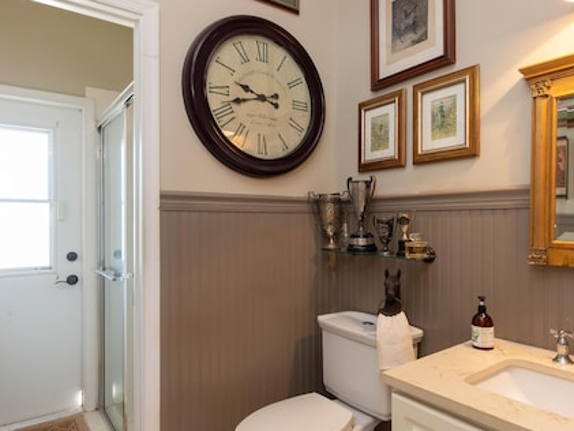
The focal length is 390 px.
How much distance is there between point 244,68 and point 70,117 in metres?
1.42

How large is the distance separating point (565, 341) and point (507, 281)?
0.91 ft

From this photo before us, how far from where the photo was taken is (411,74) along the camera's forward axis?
174 cm

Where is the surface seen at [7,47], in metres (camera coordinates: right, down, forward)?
(-1.65, -0.99, 2.40)

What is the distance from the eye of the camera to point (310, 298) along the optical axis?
2.03m

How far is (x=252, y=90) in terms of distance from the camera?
1870 mm

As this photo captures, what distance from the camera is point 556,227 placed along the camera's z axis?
1.26 m

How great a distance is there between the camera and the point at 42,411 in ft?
7.94

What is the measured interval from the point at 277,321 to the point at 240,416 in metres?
0.47

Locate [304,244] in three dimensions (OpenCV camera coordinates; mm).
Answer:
(94, 157, 2021)

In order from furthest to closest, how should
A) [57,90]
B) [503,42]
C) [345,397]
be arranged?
[57,90] → [345,397] → [503,42]

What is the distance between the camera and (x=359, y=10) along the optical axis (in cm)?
205

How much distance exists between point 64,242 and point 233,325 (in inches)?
56.6

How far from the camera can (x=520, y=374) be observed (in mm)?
1208

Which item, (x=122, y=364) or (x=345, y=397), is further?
(x=122, y=364)

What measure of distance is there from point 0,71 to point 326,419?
8.58ft

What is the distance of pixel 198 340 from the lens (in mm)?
1686

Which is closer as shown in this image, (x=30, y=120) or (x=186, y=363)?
(x=186, y=363)

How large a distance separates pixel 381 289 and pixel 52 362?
2.10 metres

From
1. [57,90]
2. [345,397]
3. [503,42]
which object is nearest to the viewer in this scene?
[503,42]

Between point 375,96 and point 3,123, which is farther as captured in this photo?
point 3,123

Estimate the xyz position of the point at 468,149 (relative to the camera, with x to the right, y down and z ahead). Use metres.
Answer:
(0.71, -0.25, 1.52)

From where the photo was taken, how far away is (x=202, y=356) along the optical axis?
5.56 feet
